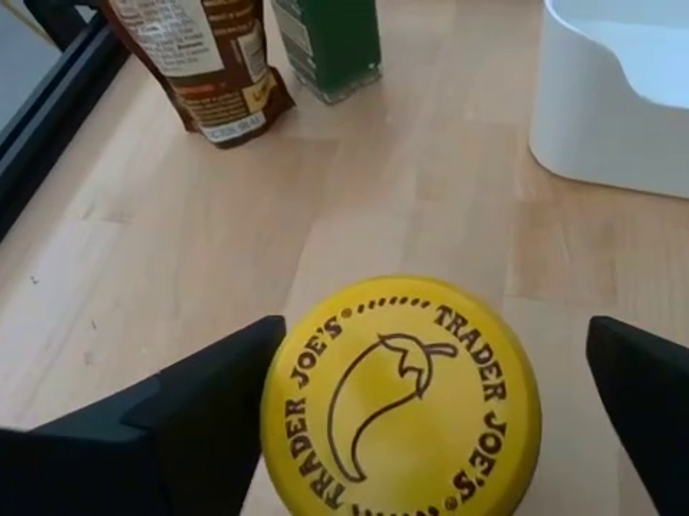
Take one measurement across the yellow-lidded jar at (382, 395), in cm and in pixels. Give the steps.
True span ≈ 4.6 cm
Opposite edges: (261, 395), (538, 395)
Span in pixels = 538 - 261 = 277 px
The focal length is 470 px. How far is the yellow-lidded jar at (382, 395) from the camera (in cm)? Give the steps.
Distance = focal length * true span / span in pixels = 470 * 4.6 / 277 = 7.8 cm
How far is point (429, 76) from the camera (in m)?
0.27
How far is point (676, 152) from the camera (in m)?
0.19
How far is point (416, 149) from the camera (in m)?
0.24
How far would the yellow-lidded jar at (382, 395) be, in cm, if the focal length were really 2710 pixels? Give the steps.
Distance = focal length * true span / span in pixels = 2710 * 4.6 / 277 = 45.0 cm
